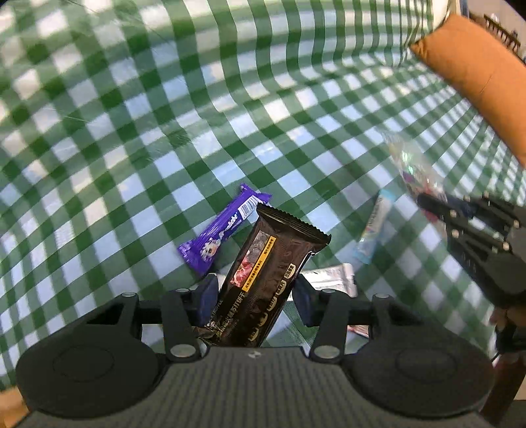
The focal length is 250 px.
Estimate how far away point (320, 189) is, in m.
0.30
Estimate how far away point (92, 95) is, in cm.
22.8
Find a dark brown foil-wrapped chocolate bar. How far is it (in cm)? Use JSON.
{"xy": [273, 280], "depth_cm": 14.5}
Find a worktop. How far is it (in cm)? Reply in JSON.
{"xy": [131, 132], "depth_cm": 30.1}
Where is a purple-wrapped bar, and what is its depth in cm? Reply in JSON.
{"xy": [224, 230], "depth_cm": 25.4}
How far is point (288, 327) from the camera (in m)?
0.23
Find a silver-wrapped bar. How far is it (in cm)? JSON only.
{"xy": [332, 280], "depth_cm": 25.2}
